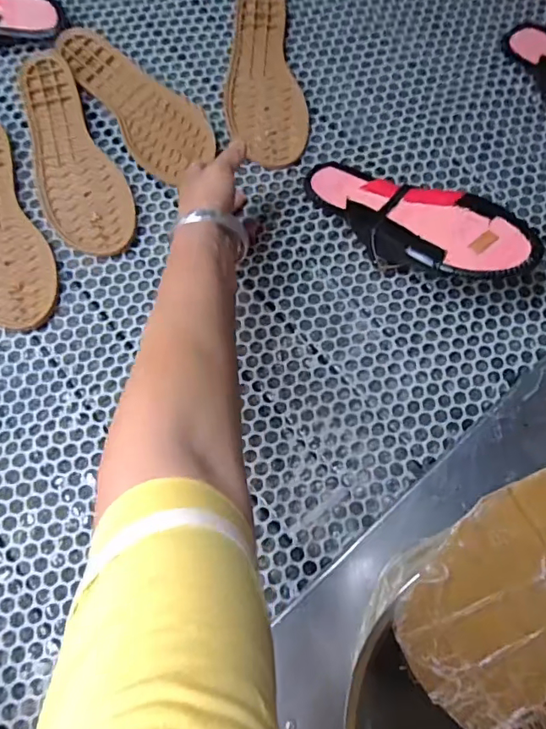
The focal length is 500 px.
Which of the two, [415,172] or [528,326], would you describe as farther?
[415,172]

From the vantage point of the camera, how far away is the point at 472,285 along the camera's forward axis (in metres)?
0.501

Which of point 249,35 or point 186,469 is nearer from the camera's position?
point 186,469

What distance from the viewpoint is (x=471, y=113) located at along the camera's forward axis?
55.9 centimetres

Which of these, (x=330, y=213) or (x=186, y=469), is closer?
(x=186, y=469)

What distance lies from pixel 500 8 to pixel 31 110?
559mm

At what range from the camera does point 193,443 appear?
0.261 metres

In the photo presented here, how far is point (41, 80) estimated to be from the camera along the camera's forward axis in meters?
0.550

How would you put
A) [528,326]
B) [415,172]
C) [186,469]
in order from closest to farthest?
1. [186,469]
2. [528,326]
3. [415,172]

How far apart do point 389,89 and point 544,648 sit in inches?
21.81

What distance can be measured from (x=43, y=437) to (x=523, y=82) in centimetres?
63.5

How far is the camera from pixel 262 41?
1.900 ft

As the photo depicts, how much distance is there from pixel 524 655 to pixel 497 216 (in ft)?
1.135

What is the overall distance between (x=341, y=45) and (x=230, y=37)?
0.130 meters

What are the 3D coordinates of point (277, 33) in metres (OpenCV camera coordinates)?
(0.005, -0.382, 0.581)

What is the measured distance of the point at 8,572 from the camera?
0.433 meters

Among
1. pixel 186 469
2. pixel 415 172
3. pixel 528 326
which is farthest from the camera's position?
pixel 415 172

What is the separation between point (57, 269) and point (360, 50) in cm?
42.7

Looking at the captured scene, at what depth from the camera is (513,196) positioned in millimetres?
535

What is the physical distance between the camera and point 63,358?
19.17 inches

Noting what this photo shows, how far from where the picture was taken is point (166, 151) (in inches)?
21.03

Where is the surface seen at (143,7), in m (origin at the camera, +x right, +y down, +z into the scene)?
(-0.155, -0.427, 0.601)

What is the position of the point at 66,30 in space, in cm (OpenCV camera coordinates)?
(-23.3, -37.5, 56.7)
